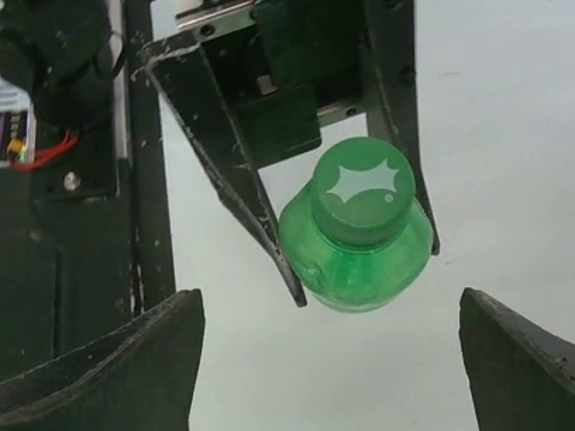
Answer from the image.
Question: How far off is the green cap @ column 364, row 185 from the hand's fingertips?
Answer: 33 millimeters

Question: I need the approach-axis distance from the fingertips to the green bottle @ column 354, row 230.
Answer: 18 millimeters

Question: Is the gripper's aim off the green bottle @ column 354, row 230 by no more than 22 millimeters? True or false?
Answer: true

